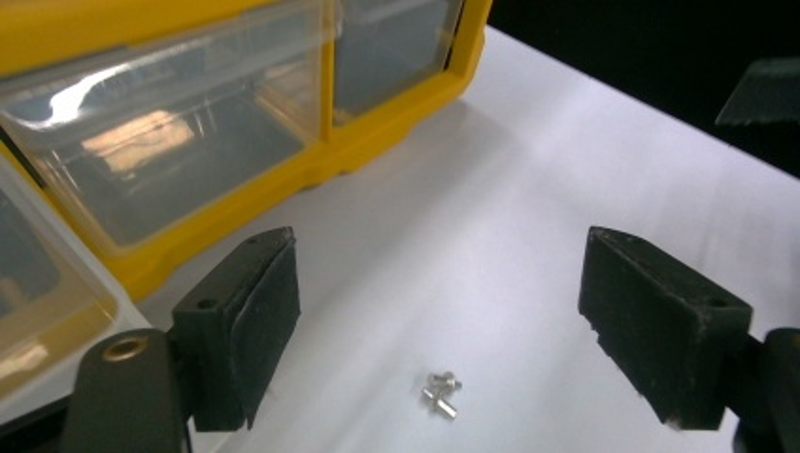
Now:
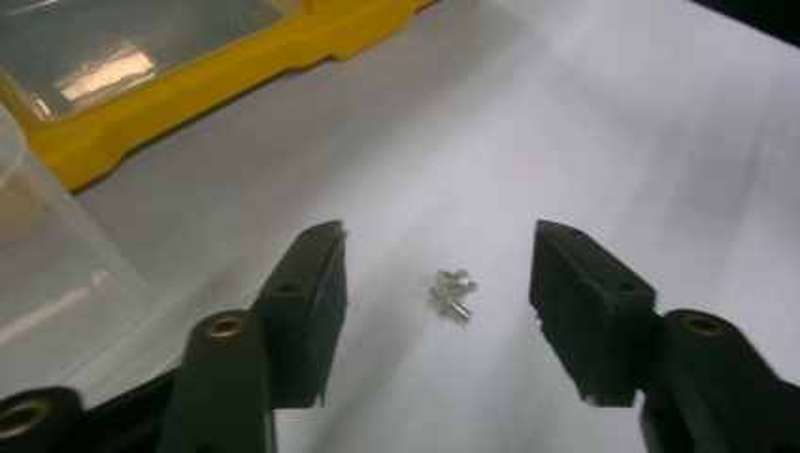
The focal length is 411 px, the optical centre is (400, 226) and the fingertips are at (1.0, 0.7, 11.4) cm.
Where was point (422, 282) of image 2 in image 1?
[414, 381]
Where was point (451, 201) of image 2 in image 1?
[441, 305]
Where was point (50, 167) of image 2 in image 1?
[125, 287]
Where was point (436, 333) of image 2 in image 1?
[426, 428]
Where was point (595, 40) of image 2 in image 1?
[567, 147]
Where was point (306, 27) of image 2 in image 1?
[321, 154]
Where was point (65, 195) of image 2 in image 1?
[130, 306]
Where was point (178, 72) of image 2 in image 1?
[217, 203]
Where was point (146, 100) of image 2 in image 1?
[192, 230]
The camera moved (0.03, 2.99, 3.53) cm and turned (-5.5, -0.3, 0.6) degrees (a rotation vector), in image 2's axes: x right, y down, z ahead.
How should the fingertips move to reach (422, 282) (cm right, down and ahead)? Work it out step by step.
Same point in image 1: (414, 381)
Lens distortion: small
With the camera's turn undone = (414, 381) rotated by (5.5, 0.3, -0.6) degrees = (417, 337)
Disparity in y = 337 - 282 = 55 px
Pixels from centre = 337 - 226 = 111 px
Depth = (focal length · move down - pixels from centre · move ahead) / disparity = (411 · 2.99 - 111 · 3.53) / 55 = (1228.89 - 391.83) / 55 = 837.06 / 55 = 15.2 cm
Right of the camera = (x - centre x) · depth / focal length = (422 - 400) · 15.2 / 411 = 0.8 cm
Down from the camera = (y - centre y) · depth / focal length = (282 - 226) · 15.2 / 411 = 2.1 cm
Offset = (right, down, depth) - fingertips = (0.8, 2.1, 15.2) - (1.0, 0.7, 11.4) = (-0.2, 1.4, 3.8) cm
Would closing now pinch that exact spot? no
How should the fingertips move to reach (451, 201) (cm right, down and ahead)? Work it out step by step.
Same point in image 1: (441, 305)
Lens distortion: small
With the camera's turn undone = (441, 305) rotated by (5.5, 0.3, -0.6) degrees = (443, 264)
Disparity in y = 264 - 201 = 63 px
Pixels from centre = 264 - 226 = 38 px
Depth = (focal length · move down - pixels from centre · move ahead) / disparity = (411 · 2.99 - 38 · 3.53) / 63 = (1228.89 - 134.14) / 63 = 1094.75 / 63 = 17.4 cm
Right of the camera = (x - centre x) · depth / focal length = (451 - 400) · 17.4 / 411 = 2.2 cm
Down from the camera = (y - centre y) · depth / focal length = (201 - 226) · 17.4 / 411 = -1.1 cm
Offset = (right, down, depth) - fingertips = (2.2, -1.1, 17.4) - (1.0, 0.7, 11.4) = (1.2, -1.8, 6.0) cm
Would closing now pinch that exact spot? no
